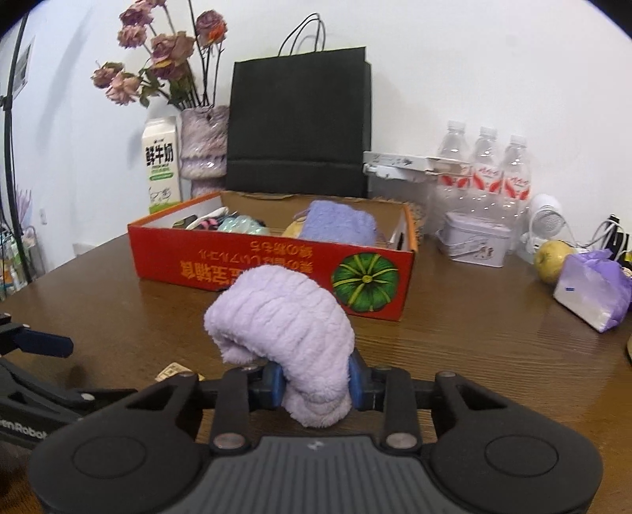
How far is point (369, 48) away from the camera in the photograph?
0.420m

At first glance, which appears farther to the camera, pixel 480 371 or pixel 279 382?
pixel 480 371

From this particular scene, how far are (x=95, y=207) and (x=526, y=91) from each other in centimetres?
129.9

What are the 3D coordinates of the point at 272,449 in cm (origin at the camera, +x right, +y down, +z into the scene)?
(-0.9, 3.4, 5.4)

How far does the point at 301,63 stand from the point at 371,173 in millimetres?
227

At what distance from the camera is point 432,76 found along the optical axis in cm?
41.1

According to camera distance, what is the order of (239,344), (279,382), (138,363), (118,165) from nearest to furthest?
(279,382), (239,344), (138,363), (118,165)

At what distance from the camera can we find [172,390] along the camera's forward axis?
0.078 m

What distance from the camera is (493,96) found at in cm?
38.7

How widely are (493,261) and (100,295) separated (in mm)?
557

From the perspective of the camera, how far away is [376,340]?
9.58 inches

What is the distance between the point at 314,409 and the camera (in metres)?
0.122

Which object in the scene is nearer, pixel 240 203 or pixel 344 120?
pixel 344 120

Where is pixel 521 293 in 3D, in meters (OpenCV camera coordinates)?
(0.276, 0.011, 0.326)

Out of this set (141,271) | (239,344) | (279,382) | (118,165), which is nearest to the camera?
(279,382)

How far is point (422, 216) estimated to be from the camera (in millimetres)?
446

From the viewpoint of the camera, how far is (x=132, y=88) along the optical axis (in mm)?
381

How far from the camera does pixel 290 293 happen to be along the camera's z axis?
13.0cm

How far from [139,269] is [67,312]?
11.3 centimetres

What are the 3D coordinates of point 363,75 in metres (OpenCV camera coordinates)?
(0.071, -0.315, 0.354)

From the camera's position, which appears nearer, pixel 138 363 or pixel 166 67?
pixel 138 363

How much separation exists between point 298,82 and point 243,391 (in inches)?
19.12

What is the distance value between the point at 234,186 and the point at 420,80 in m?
0.406
